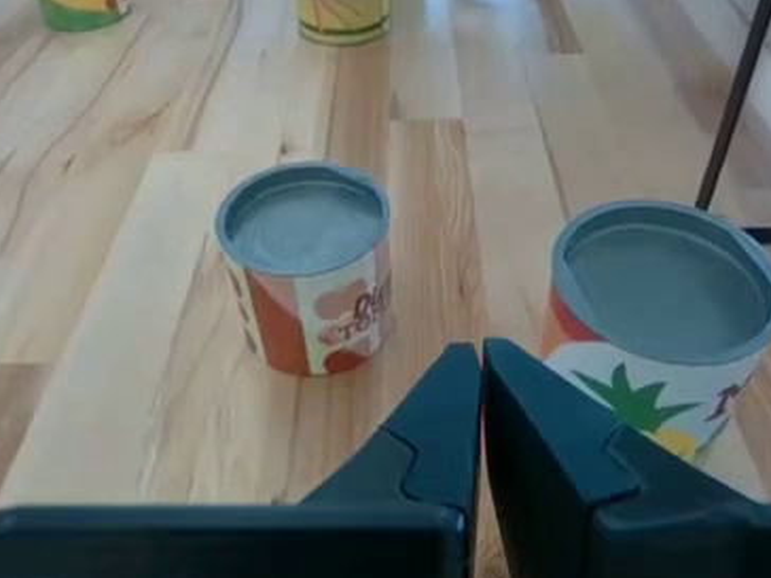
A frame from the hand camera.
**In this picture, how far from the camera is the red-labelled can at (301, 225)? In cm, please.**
25.8

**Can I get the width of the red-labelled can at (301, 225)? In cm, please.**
5.7

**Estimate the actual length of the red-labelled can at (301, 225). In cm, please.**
8.3

